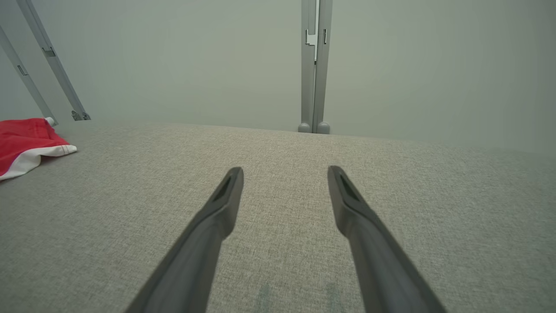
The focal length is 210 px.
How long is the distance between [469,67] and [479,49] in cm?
4.1

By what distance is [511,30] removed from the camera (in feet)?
1.416

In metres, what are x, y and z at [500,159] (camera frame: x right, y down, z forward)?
(0.300, 0.006, 0.278)

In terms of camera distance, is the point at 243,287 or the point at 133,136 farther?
the point at 133,136

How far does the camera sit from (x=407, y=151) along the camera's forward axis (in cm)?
29.9

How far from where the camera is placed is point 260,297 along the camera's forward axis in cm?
14.2

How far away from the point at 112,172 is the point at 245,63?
45.8 cm

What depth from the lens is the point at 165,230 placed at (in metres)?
0.190

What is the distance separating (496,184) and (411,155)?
9.2 centimetres

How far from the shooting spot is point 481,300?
134 millimetres

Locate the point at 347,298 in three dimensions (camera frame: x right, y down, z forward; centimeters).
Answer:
(4.6, 9.5, 14.1)

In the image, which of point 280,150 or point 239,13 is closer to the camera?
point 280,150

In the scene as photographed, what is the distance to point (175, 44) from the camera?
622mm

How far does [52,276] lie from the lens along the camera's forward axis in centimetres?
15.8

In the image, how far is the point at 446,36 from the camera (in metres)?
0.471

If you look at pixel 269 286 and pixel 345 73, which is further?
pixel 345 73

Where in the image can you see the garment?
(26, 141)

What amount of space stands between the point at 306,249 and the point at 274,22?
55.2 cm
